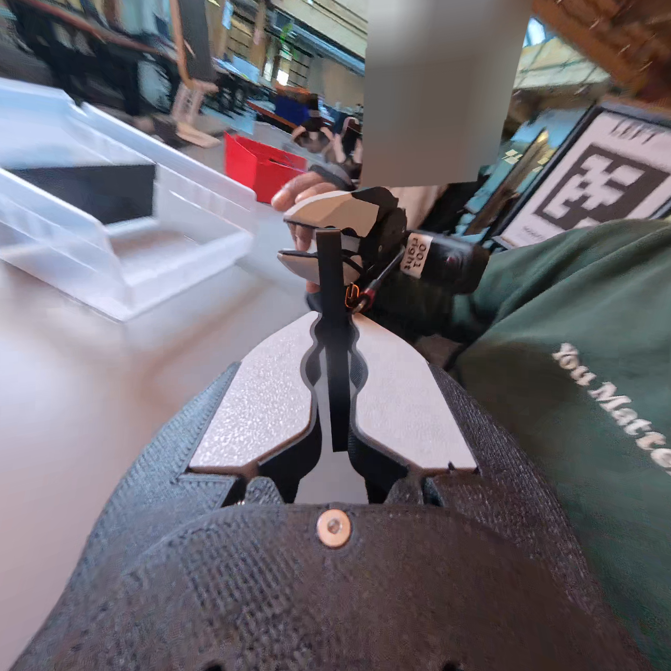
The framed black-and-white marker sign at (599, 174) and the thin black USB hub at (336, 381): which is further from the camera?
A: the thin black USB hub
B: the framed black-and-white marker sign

B

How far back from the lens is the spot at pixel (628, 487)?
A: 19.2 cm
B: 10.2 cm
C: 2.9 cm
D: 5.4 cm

A

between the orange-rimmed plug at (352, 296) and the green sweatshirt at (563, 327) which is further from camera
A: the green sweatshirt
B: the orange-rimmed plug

A

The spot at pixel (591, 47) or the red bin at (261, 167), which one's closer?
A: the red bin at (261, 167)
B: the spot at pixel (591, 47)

A

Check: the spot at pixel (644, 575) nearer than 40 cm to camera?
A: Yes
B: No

A

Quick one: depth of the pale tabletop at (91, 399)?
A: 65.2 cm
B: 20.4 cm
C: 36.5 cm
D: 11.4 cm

B

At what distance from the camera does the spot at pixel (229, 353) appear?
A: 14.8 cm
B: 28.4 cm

B

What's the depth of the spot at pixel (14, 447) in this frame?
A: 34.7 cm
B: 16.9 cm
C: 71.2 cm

B

